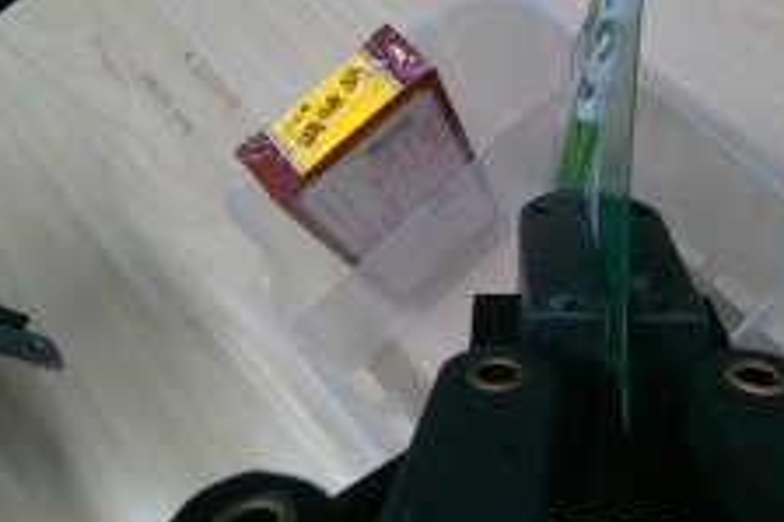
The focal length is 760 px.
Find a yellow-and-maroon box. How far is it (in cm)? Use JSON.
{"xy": [362, 148], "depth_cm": 22.0}
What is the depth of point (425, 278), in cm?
30.2
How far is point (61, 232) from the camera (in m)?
0.368
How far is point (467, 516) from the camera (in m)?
0.054
